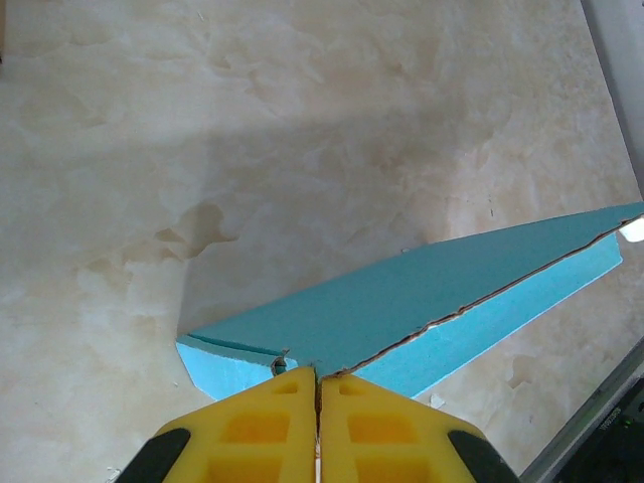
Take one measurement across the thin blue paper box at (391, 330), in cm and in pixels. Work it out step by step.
True size ≈ 20.0 cm
Opposite edges: (212, 397), (618, 247)
Size in the image = √((618 - 212)² + (397 - 247)²) = 433 px
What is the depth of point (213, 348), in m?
0.17
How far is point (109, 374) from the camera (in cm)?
19.5
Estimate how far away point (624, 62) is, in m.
0.56
